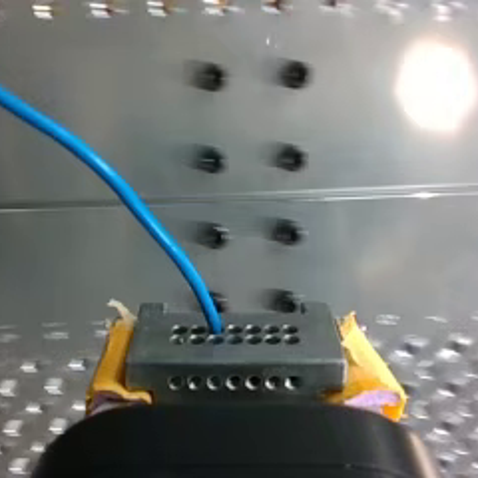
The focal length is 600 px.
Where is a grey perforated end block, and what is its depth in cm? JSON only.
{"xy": [275, 357], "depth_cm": 10.8}
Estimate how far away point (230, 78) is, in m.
0.220
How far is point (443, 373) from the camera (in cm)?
26.2
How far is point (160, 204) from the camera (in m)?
0.234
